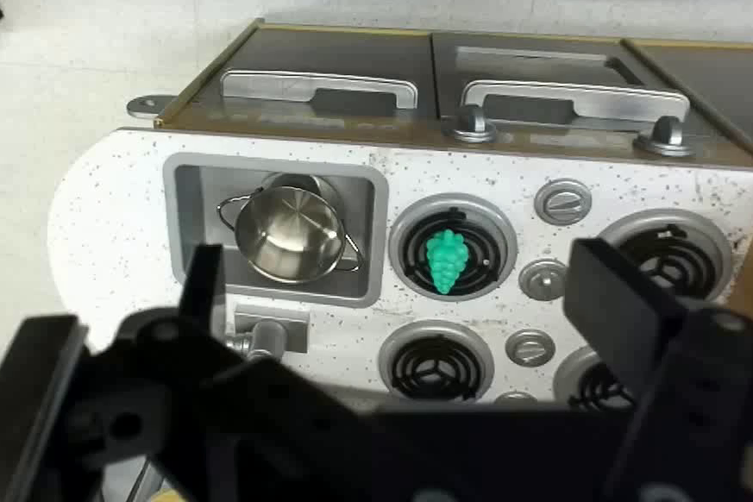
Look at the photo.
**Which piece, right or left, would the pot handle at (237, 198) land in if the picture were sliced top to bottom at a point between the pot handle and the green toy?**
Left

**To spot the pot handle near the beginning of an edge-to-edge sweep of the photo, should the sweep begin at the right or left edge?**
Left

